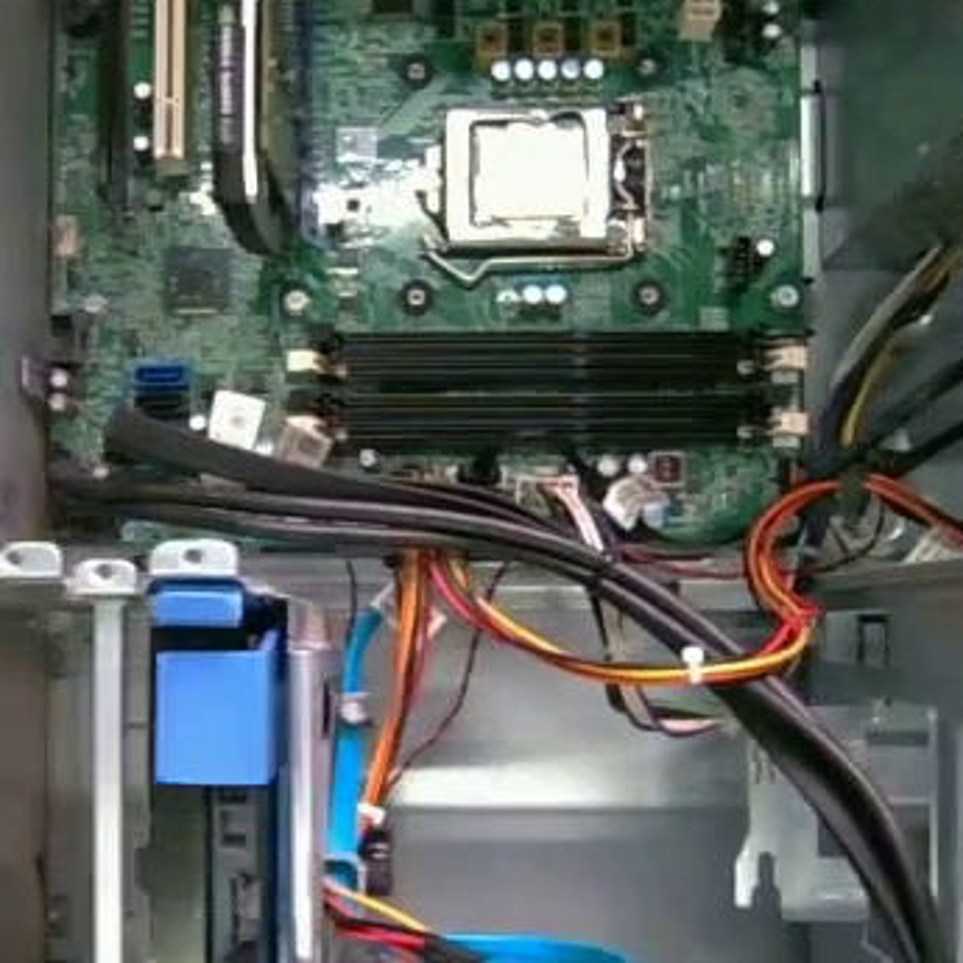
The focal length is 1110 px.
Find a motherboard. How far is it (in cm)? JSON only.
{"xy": [445, 207], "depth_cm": 35.6}
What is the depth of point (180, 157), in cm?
35.1
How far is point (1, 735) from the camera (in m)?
0.331
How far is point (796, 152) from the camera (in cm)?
35.7
